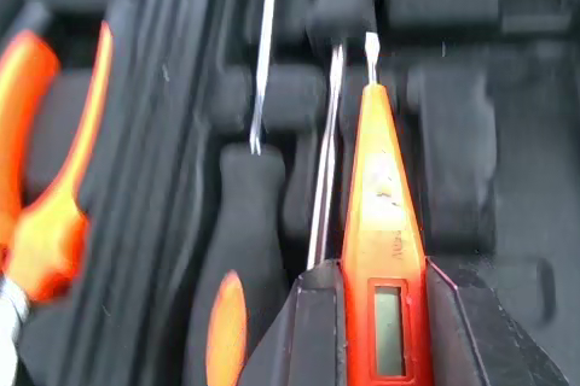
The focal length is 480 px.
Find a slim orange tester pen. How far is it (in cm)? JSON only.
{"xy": [381, 321], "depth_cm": 8.5}
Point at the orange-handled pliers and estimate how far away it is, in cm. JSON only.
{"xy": [47, 241], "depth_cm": 12.4}
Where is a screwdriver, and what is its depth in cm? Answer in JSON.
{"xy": [224, 321], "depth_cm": 11.3}
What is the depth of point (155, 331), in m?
0.115
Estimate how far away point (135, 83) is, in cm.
13.8
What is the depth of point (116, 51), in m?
0.146
